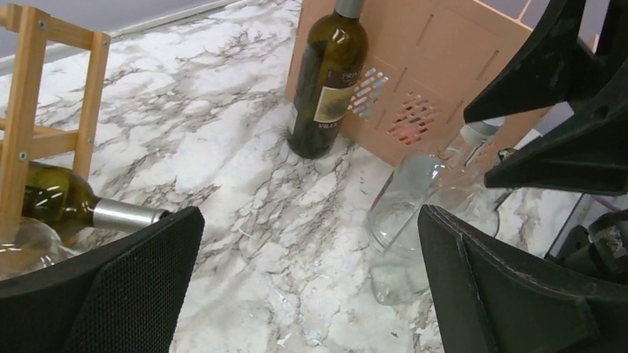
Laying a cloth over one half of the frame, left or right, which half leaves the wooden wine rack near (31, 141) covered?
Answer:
Left
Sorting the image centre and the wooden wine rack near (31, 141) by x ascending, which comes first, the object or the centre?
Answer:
The object
